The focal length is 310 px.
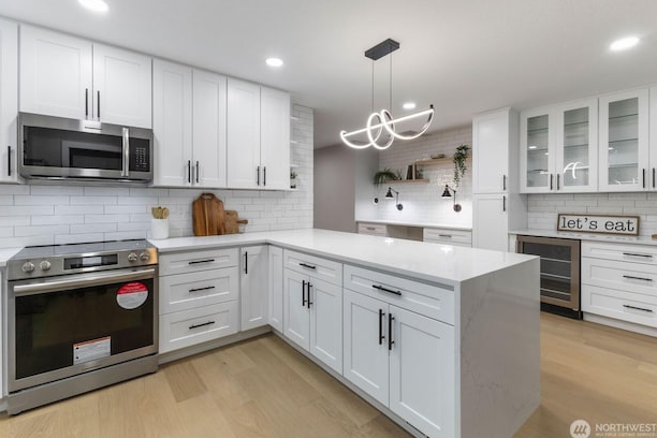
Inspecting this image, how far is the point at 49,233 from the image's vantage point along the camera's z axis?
2394 mm

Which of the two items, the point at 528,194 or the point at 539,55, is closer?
the point at 539,55

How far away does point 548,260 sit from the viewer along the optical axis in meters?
3.72

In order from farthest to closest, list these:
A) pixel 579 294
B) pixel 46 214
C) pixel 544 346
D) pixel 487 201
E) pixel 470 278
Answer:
pixel 487 201
pixel 579 294
pixel 544 346
pixel 46 214
pixel 470 278

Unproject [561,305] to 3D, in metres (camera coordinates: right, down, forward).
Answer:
(2.65, 0.98, 3.56)

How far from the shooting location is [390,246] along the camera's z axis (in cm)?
233

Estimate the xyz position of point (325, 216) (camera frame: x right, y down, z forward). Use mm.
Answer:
(-61, -61, 6789)

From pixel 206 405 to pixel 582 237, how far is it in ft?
13.0

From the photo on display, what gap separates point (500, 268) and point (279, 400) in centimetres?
156

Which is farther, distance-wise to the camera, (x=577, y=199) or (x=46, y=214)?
(x=577, y=199)

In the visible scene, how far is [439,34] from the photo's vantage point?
7.36 feet

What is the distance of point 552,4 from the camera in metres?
1.91

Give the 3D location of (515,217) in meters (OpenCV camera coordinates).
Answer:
(2.44, -0.02, 4.08)

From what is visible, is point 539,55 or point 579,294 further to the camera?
point 579,294

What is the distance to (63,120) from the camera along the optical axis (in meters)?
2.19

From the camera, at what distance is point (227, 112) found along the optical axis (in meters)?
3.00

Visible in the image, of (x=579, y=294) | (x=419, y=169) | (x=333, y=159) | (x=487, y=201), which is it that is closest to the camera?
(x=579, y=294)

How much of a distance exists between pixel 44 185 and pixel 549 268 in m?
5.06

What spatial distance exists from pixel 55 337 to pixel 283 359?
154 cm

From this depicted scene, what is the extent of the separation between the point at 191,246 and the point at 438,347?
1913 mm

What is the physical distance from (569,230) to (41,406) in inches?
208

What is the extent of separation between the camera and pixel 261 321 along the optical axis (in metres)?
2.88

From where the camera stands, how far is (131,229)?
2725 millimetres
